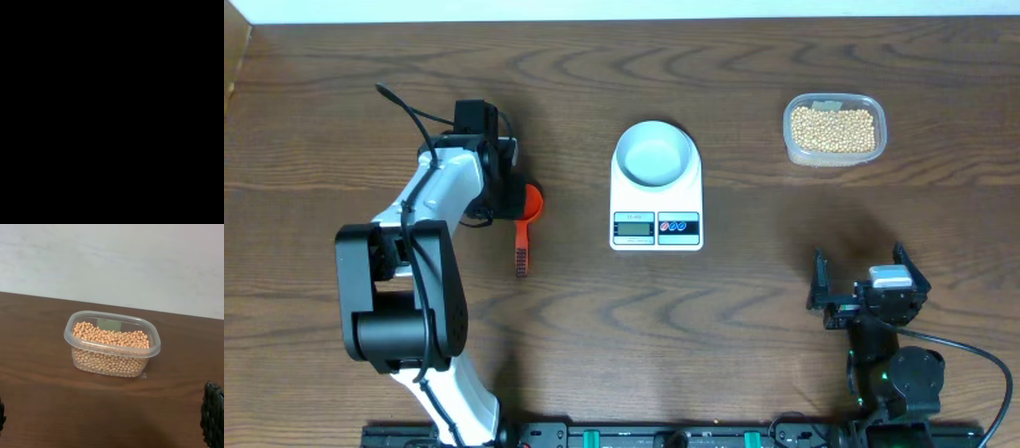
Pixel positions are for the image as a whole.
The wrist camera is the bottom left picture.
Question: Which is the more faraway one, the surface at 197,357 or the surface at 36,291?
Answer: the surface at 36,291

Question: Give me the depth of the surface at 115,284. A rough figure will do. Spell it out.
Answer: twenty-three inches

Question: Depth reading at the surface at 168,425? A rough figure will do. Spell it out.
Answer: eleven inches

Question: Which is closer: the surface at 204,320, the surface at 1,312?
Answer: the surface at 1,312

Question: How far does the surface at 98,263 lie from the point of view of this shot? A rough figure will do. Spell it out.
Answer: twenty-two inches

